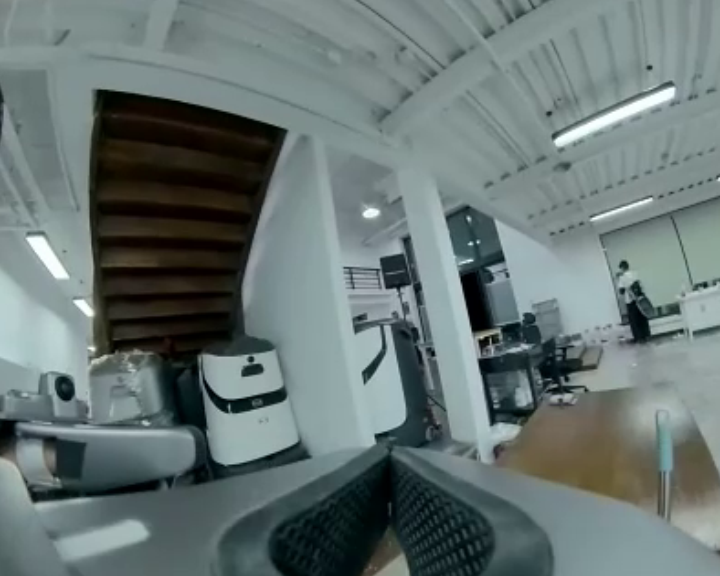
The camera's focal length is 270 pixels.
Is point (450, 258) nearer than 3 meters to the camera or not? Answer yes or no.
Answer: Yes.
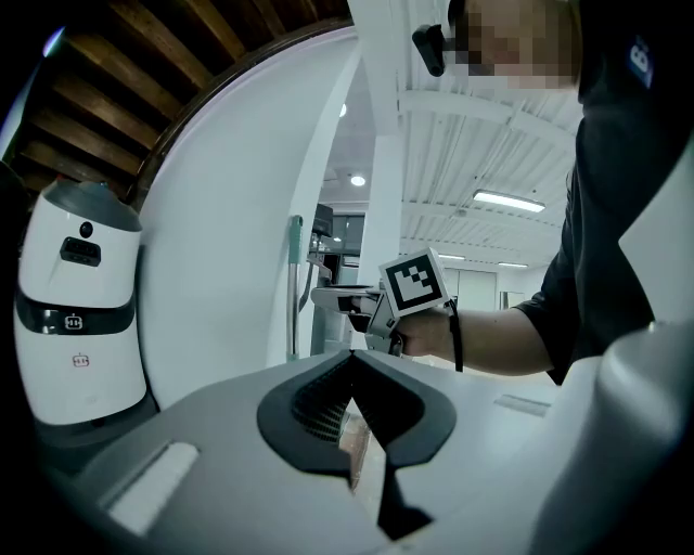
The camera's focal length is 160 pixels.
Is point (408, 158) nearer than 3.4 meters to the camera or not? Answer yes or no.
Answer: Yes.
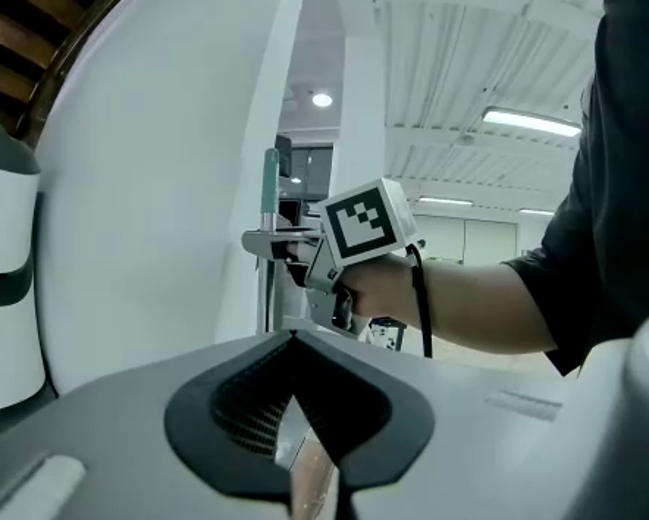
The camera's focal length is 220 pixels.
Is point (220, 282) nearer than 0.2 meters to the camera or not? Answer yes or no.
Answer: No.
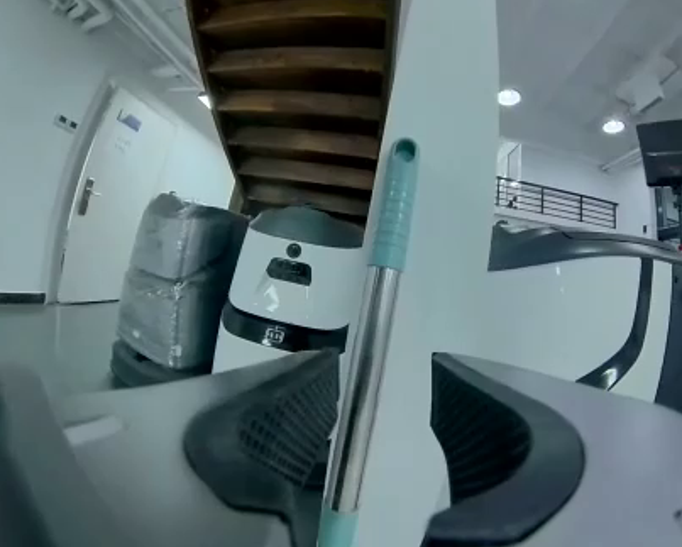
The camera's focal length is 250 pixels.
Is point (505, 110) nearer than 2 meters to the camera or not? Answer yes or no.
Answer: No.
